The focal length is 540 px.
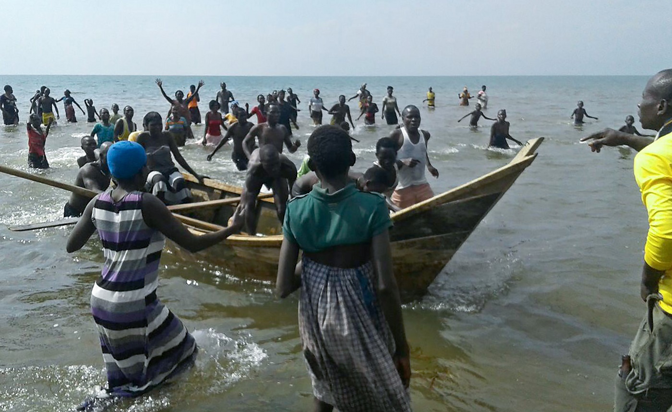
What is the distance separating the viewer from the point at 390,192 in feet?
21.3

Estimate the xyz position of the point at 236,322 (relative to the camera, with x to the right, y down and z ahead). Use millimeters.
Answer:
(-956, 1123, 5168)

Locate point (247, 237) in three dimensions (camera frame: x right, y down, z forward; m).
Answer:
(-0.90, 0.32, 5.45)

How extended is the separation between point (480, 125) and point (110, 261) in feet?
71.1

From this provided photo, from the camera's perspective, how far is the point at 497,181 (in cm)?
423

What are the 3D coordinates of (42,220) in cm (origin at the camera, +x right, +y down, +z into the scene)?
(-477, 24, 870)

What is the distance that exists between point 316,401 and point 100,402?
5.14 feet

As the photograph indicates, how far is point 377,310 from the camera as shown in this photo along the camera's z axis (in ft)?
7.82

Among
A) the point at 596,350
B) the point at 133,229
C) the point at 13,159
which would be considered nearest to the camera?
the point at 133,229

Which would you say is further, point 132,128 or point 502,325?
point 132,128

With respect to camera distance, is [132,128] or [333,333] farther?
[132,128]

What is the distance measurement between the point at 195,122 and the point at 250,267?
17.4 metres

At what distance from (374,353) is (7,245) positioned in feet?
23.6

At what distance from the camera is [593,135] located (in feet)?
9.34

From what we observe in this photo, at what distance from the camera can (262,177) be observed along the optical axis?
603cm

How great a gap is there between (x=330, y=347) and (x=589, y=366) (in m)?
2.91

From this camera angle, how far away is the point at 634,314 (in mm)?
5215

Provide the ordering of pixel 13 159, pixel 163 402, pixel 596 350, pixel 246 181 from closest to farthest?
pixel 163 402 → pixel 596 350 → pixel 246 181 → pixel 13 159

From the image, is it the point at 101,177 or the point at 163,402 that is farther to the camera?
the point at 101,177

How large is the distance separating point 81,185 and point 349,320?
18.4ft

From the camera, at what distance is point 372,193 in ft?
7.52

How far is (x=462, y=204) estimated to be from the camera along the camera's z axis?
4.43m

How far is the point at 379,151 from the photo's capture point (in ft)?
16.7
